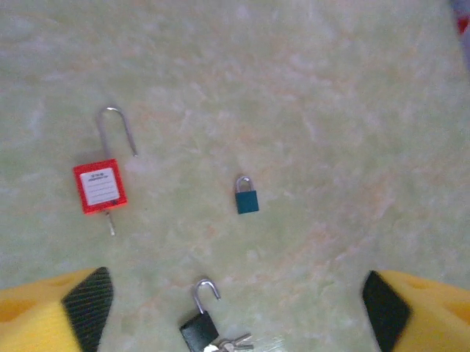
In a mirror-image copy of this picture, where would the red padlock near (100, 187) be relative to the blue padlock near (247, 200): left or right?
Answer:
right
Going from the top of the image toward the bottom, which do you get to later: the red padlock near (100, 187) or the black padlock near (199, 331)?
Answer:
the black padlock
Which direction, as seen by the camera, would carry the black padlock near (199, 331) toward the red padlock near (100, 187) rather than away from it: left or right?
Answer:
left
